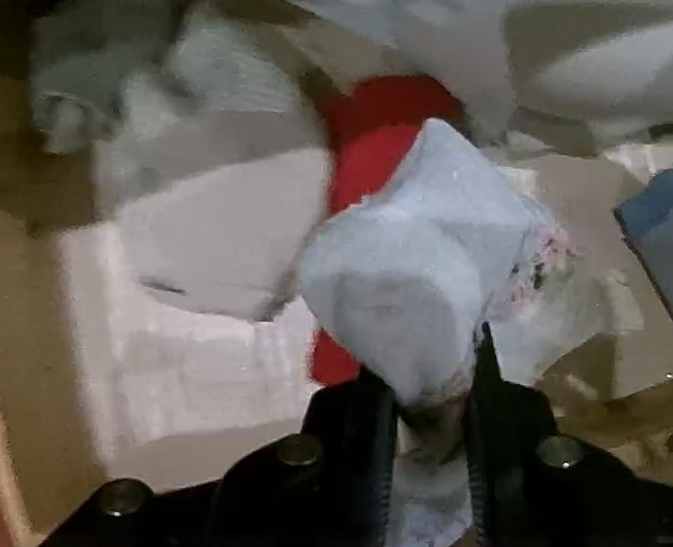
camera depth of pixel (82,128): 263 mm
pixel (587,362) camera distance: 249 mm
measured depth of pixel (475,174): 143 mm
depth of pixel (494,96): 236 mm
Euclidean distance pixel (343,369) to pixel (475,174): 134 mm
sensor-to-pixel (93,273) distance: 267 mm
